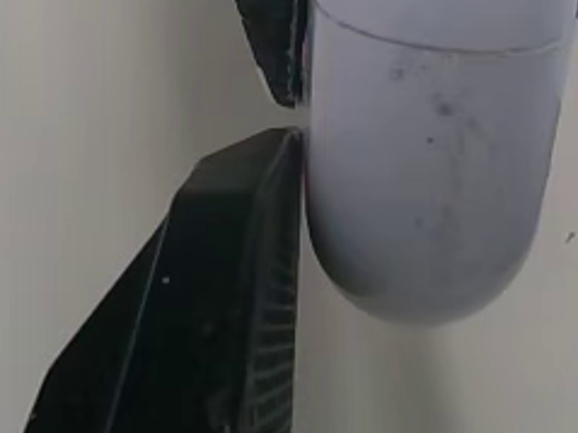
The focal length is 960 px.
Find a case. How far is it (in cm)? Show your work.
Position in the image: (431, 78)
Endpoints: (310, 44), (569, 57)
Size in the image = sqrt((569 - 310)**2 + (57 - 44)**2) = 259 px
True size ~ 2.2 cm
Depth = focal length * true size / size in the image = 960 * 2.2 / 259 = 8.2 cm
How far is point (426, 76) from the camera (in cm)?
7.5
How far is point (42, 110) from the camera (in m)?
0.204
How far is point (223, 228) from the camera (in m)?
0.072
